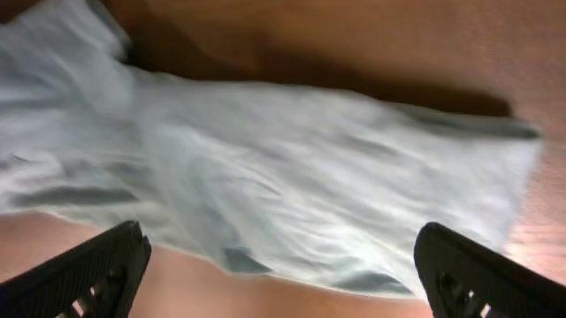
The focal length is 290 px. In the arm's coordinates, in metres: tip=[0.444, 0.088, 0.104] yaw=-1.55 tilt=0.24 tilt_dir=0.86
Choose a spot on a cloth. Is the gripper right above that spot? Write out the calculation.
Cloth: at (286, 180)
Where the gripper would land: (304, 184)
Error right in the picture ≈ -0.011 m
Error up in the picture ≈ 0.002 m
Picture right, in the arm's axes = (cos(yaw), sin(yaw)) = (cos(-1.55), sin(-1.55)) = (0.021, -1.000)
Picture up, in the arm's axes = (-sin(yaw), cos(yaw)) = (1.000, 0.021)
Move = error right × picture right + error up × picture up = -0.011 × (0.021, -1.000) + 0.002 × (1.000, 0.021) = (0.002, 0.011) m
Target = tip + move = (0.444, 0.088) + (0.002, 0.011) = (0.446, 0.099) m
Length of the move = √(0.002² + 0.011²) = 0.011 m
Lined up (within 0.02 m)? 0.011 < 0.02, so yes
